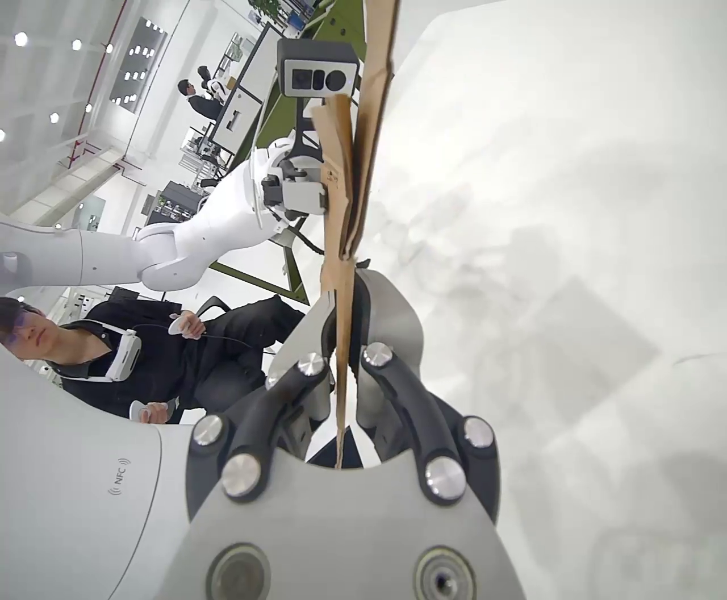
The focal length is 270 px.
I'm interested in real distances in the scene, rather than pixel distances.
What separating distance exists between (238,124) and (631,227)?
1743mm

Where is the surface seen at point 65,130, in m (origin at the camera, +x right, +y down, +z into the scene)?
(-5.164, -2.951, 4.575)

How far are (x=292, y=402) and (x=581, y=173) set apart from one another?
0.31m

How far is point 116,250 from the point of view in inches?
16.38

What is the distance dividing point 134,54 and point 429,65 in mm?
7168

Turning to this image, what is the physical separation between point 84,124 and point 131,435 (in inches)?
294.17

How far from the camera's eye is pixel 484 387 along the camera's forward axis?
0.814ft

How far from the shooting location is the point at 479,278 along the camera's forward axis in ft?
0.93

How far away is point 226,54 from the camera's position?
4729 millimetres

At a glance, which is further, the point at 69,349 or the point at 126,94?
the point at 126,94

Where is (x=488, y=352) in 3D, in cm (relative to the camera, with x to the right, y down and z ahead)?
(13.3, 5.8, 25.4)

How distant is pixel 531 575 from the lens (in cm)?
17.4

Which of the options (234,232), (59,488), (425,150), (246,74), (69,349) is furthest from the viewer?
(246,74)

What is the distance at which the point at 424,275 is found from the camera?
34.7 centimetres

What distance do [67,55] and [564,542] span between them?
7253 mm

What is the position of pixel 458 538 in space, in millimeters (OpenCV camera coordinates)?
(21, 48, 49)

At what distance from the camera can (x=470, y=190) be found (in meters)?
0.33

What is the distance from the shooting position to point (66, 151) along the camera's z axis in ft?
15.47

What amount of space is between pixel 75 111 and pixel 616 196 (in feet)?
24.97

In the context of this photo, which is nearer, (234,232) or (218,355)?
(234,232)

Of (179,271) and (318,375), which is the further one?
(179,271)

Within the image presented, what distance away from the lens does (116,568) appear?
0.24 metres

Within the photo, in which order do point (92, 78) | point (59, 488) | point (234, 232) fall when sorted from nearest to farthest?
point (59, 488) → point (234, 232) → point (92, 78)
